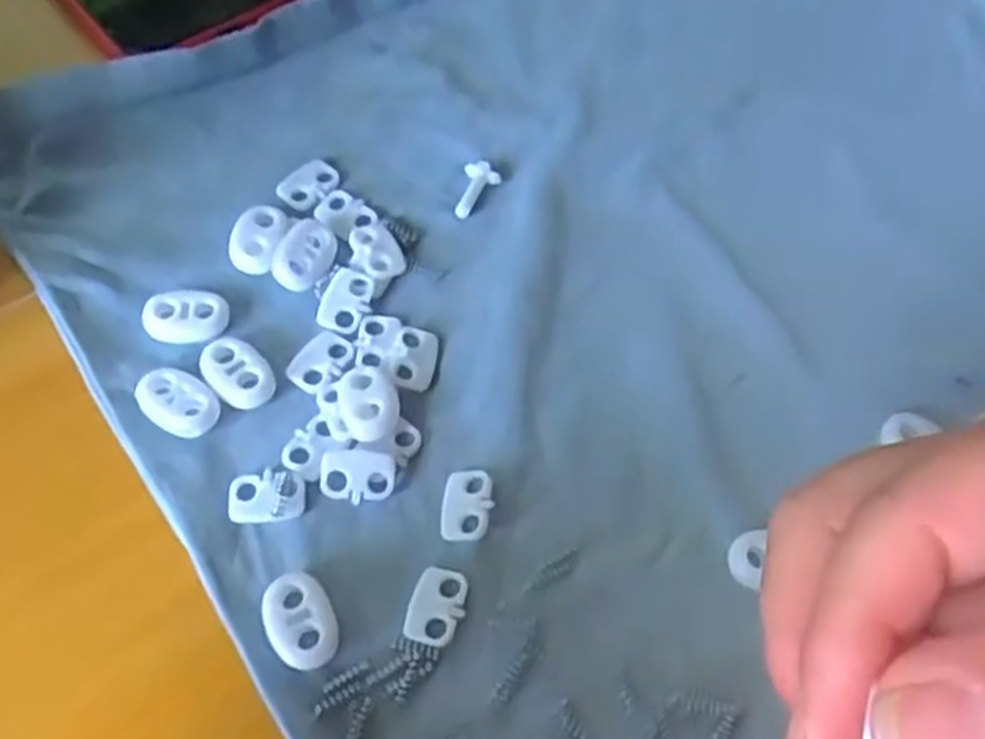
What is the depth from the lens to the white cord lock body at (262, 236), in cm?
26.8
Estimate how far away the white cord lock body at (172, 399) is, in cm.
24.0
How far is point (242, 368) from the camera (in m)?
0.244
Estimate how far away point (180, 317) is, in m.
0.252
